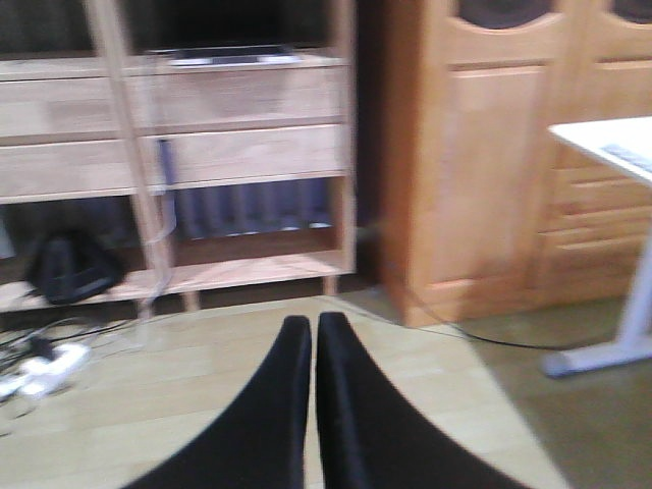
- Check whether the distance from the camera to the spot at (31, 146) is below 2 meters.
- Yes.
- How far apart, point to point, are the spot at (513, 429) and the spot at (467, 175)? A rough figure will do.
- The direct distance between the spot at (513, 429) and the spot at (467, 175) works out to 63 centimeters.
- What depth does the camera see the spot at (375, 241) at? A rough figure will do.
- The spot at (375, 241) is at a depth of 173 centimeters.
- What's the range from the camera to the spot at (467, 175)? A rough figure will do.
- The spot at (467, 175) has a depth from the camera of 132 centimeters.
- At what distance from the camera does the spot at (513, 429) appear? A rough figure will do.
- In camera coordinates, the spot at (513, 429) has a depth of 120 centimeters.
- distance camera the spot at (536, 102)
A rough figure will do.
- The depth of the spot at (536, 102) is 126 centimeters.
